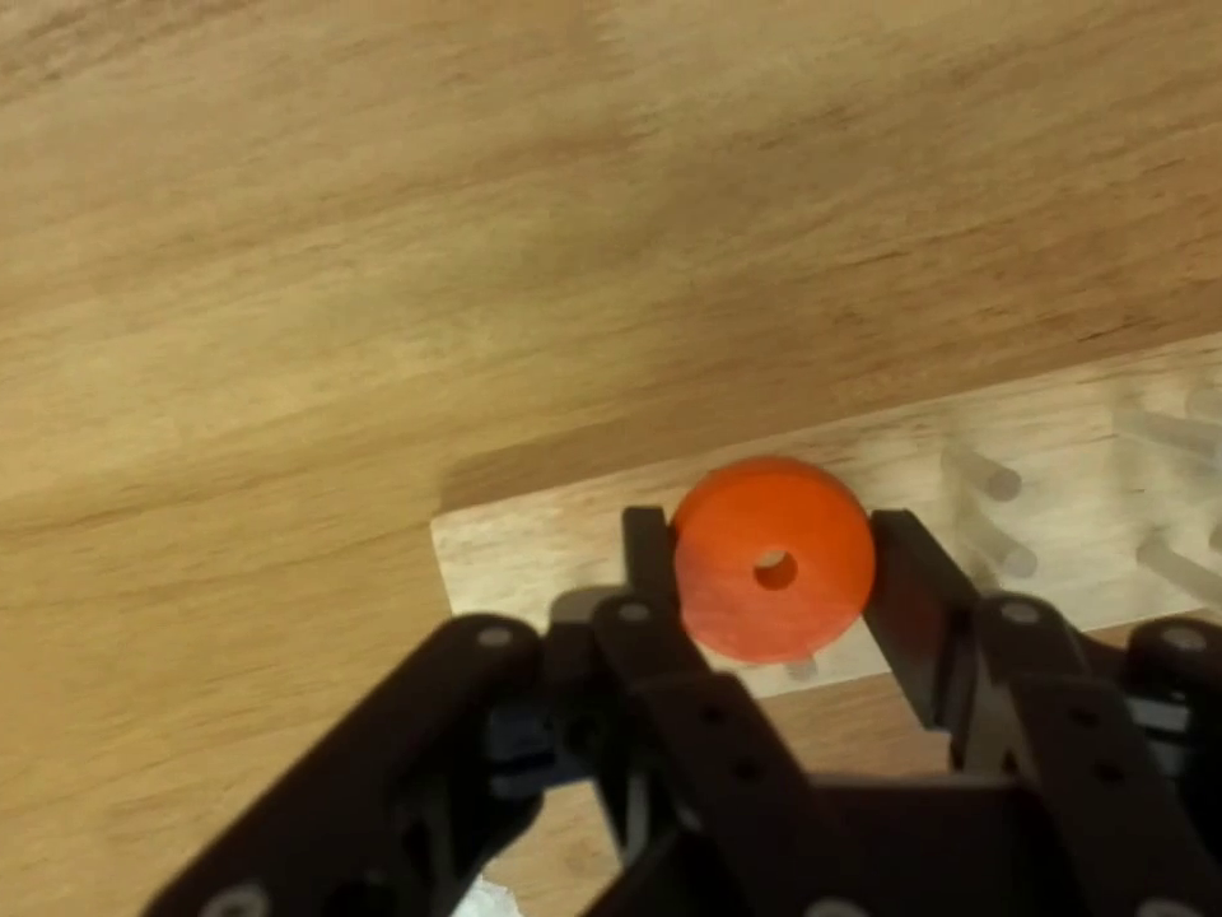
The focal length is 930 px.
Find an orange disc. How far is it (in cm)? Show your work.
Pixel: (773, 552)
Edges: (769, 457), (781, 661)
Size in the image = sqrt((781 - 769)**2 + (661 - 457)**2) = 204 px
Actual size ~ 3.4 cm
Depth = focal length * actual size / size in the image = 930 * 3.4 / 204 = 15.5 cm
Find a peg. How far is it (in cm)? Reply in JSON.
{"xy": [1220, 594], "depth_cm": 17.0}
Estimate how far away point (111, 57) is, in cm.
19.4
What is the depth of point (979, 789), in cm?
9.5
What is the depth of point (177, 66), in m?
0.194
